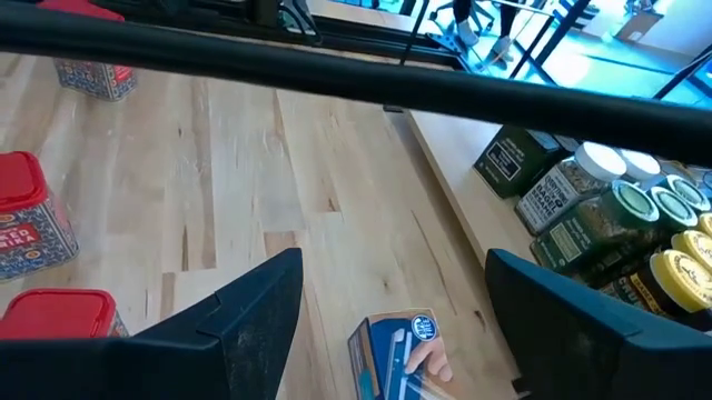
Input: Shove the yellow-lidded jar seen at (691, 240) toward the white-lidded jar seen at (584, 172): does it go right or left in this picture?
Output: Left
Input: If x-coordinates increased from the right edge toward the left edge, would the yellow-lidded jar seen at (691, 240) have a higher x-coordinate than the white-lidded jar seen at (584, 172)?
Output: No
